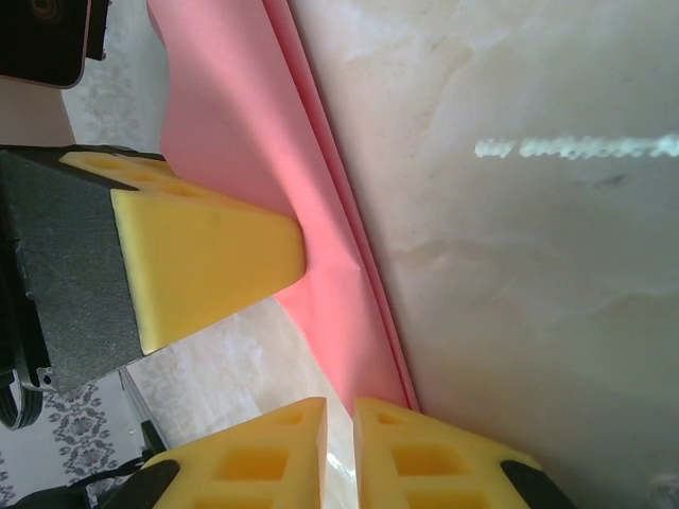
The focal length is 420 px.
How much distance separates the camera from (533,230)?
61mm

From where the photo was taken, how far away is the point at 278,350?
0.462 ft

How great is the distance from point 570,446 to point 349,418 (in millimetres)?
62

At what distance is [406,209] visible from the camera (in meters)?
0.080

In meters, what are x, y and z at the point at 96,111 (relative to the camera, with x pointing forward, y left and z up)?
(0.313, 0.185, 0.112)

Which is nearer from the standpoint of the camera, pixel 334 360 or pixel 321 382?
pixel 334 360

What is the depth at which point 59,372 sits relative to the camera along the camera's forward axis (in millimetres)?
85

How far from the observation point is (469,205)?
0.069 meters

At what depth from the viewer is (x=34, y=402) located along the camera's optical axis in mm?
109

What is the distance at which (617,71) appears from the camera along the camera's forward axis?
1.91 inches

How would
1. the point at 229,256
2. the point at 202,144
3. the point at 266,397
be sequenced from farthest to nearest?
the point at 266,397 → the point at 202,144 → the point at 229,256

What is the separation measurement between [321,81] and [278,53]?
0.036ft

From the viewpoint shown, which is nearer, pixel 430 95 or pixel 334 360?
pixel 430 95

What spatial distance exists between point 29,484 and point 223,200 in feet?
1.357

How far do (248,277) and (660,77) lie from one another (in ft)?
0.235

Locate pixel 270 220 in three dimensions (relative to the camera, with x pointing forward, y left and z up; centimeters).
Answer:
(9.0, 1.5, 0.8)

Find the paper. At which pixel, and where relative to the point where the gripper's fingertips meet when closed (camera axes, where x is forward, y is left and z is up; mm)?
(234,118), offset (4, 25, 68)

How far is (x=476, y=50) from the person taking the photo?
0.062 m
